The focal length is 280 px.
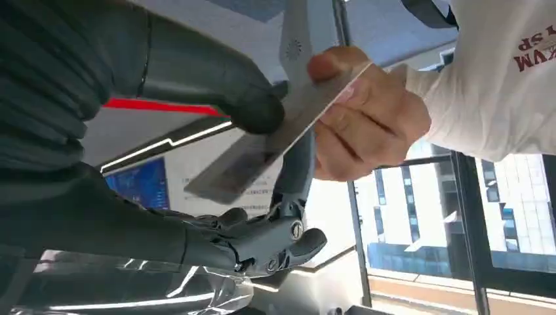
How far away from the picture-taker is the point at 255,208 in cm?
316.8

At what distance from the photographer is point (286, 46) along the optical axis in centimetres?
126.3
